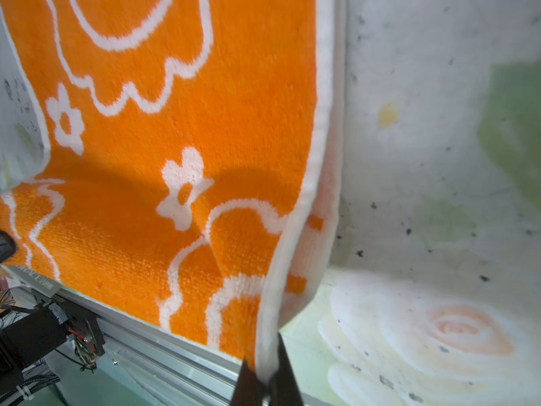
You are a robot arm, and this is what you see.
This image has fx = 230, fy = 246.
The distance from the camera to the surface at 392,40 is 9 cm.
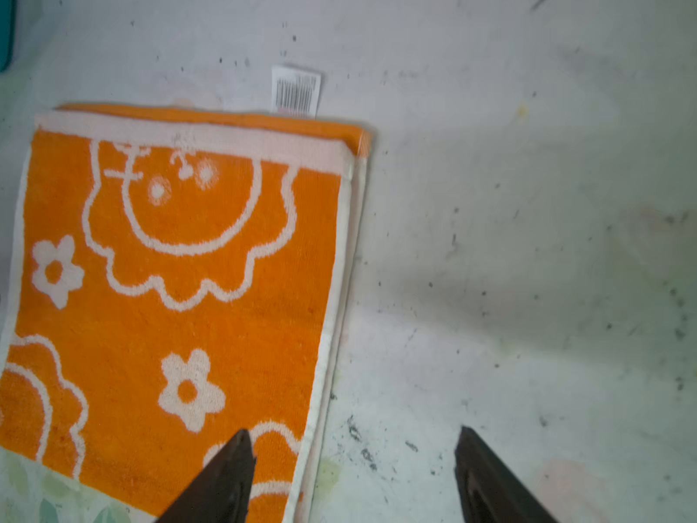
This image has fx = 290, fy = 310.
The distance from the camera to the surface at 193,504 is 6 cm.
